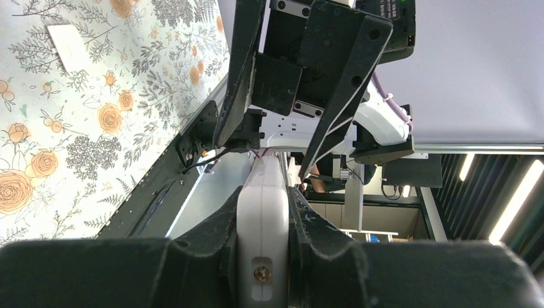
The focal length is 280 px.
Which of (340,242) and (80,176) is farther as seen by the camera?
(80,176)

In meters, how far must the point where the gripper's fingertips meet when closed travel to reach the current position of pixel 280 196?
0.061

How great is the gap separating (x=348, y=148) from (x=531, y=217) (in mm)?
3223

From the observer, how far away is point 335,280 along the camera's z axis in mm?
48

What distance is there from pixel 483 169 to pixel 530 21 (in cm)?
356.3

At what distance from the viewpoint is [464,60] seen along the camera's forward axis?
0.720 metres

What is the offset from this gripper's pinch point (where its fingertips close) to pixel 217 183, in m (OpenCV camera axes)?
(-0.142, 0.049, 0.566)

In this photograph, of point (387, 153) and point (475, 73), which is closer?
point (387, 153)

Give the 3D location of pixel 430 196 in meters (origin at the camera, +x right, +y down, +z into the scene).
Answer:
(2.653, 0.659, 4.615)

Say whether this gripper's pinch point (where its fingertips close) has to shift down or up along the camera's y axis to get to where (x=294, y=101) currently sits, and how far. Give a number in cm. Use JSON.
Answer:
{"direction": "up", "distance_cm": 7.0}

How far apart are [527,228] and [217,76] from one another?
11.312 ft

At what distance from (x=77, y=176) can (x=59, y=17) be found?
0.181 meters

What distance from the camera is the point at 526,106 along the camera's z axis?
2.499 ft

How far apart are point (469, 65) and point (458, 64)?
0.029 m

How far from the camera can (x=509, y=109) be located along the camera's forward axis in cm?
77.5

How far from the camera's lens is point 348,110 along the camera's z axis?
22.5cm

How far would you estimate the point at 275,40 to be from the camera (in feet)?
0.767

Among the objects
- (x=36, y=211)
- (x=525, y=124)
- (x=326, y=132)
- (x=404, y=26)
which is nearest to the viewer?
(x=326, y=132)

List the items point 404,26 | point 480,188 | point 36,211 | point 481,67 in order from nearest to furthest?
point 404,26 → point 36,211 → point 481,67 → point 480,188

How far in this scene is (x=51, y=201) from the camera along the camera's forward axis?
0.978ft

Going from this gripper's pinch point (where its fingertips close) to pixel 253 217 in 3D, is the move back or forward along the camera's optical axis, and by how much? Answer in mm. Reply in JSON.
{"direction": "back", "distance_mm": 65}

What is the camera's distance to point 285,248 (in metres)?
0.087

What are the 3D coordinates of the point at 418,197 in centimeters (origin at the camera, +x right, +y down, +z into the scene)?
(263.3, 73.2, 496.9)

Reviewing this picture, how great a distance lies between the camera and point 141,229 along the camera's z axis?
436 millimetres

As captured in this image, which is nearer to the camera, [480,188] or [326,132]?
[326,132]

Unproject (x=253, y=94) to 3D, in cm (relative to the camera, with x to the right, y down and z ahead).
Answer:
(-1.8, -5.7, 25.3)

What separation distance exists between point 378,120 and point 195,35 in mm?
433
